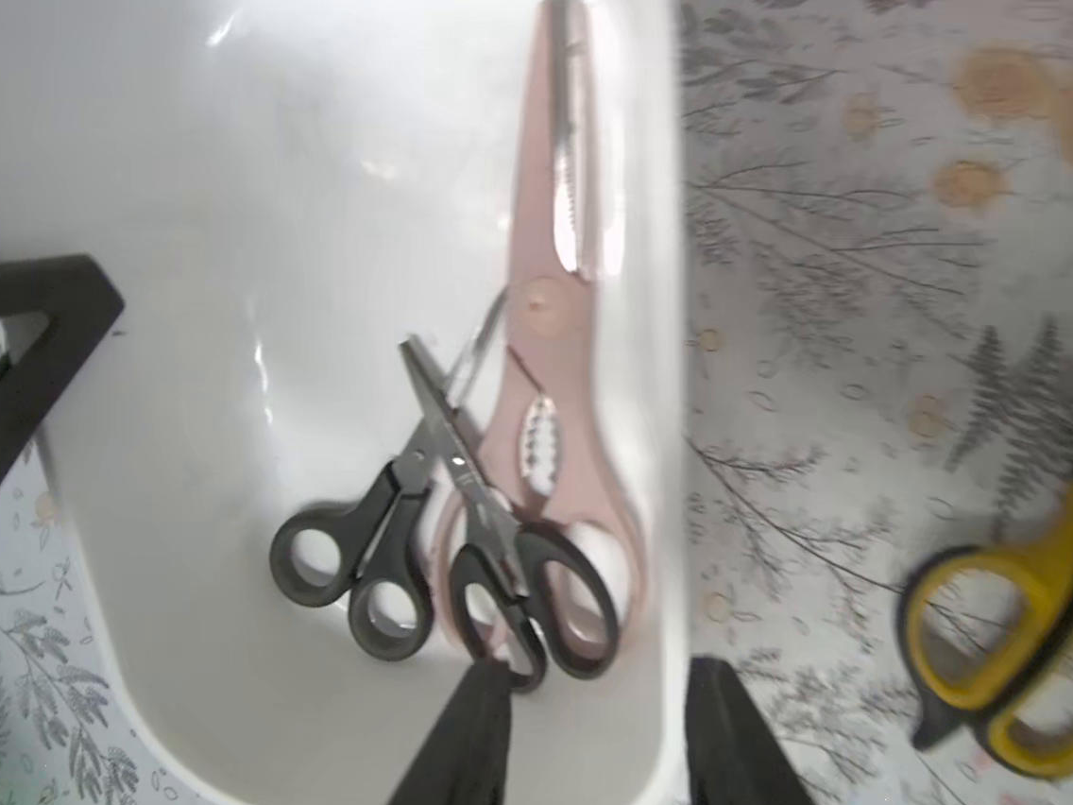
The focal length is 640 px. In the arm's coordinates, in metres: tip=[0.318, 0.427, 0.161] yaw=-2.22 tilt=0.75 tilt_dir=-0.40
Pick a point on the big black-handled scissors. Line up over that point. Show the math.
Big black-handled scissors: pixel (369, 527)
Going straight down, the gripper lands at: (688, 592)
Error right in the image ≈ -0.107 m
Error up in the image ≈ 0.020 m
Image right, in the arm's axes = (cos(yaw), sin(yaw)) = (cos(-2.22), sin(-2.22)) = (-0.605, -0.797)
Image up, in the arm's axes = (-sin(yaw), cos(yaw)) = (0.797, -0.605)
Move = error right · image right + error up · image up = -0.107 · (-0.605, -0.797) + 0.020 · (0.797, -0.605) = (0.081, 0.073) m
Goal = tip + move = (0.318, 0.427) + (0.081, 0.073) = (0.399, 0.500) m
Distance to move = √(0.081² + 0.073²) = 0.109 m
Lined up to begin with (within 0.02 m)? 0.109 ≥ 0.02, so no
